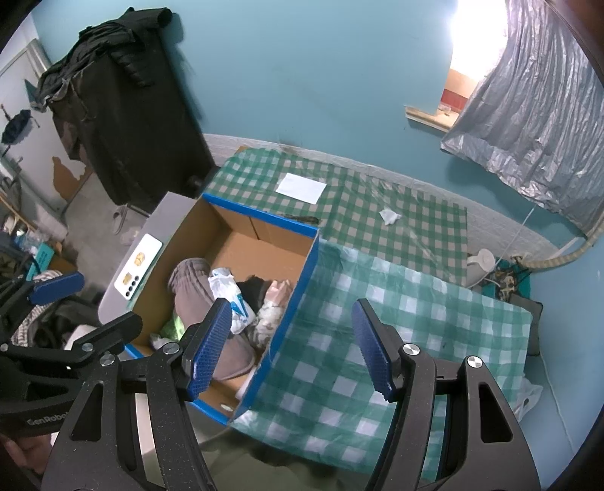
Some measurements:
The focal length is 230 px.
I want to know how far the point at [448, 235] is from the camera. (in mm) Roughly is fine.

789

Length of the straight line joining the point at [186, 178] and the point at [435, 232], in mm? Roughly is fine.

1274

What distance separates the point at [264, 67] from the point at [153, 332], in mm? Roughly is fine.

901

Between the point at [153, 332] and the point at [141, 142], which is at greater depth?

point at [141, 142]

